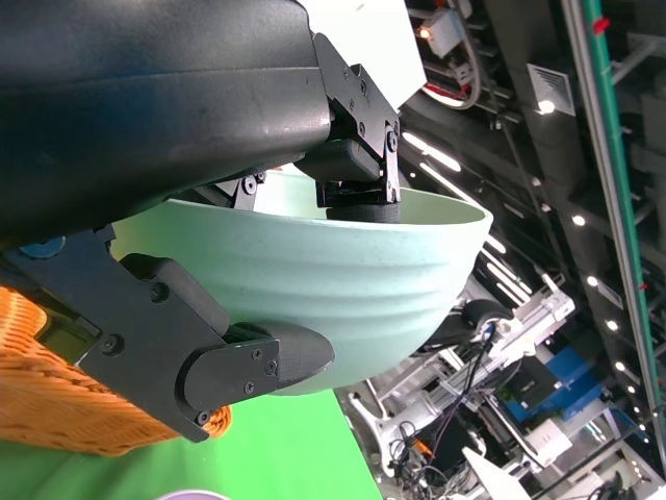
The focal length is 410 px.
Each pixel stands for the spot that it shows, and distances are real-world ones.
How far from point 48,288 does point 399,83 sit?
251.2 cm

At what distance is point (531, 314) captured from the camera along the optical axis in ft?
8.14

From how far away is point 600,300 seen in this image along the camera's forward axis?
6.00 metres

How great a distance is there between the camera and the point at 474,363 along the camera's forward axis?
2.53 meters

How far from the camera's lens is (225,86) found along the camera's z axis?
0.253 feet

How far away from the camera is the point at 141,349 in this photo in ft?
0.30

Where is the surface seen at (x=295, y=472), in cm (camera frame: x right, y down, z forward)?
(-5.4, 26.5, 48.4)

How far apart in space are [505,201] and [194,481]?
22.013 feet

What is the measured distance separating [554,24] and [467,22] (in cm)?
104.4

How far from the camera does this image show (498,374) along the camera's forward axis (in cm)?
269.9

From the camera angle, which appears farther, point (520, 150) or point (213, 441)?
point (520, 150)

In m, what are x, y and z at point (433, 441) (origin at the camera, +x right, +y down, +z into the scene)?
(0.640, 1.302, 2.767)

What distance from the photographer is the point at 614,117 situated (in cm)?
332.0

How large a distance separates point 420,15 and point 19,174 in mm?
5586

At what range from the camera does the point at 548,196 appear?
532.5 cm

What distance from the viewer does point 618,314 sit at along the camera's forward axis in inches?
235.91

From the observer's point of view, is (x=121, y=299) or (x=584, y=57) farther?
(x=584, y=57)

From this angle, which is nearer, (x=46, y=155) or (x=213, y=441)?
(x=46, y=155)

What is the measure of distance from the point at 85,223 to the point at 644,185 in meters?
5.02

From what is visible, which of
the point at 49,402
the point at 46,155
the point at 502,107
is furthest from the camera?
the point at 502,107

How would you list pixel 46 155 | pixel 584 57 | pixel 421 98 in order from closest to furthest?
pixel 46 155
pixel 584 57
pixel 421 98

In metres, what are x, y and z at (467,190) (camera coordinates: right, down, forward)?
(2.006, -0.957, 6.373)
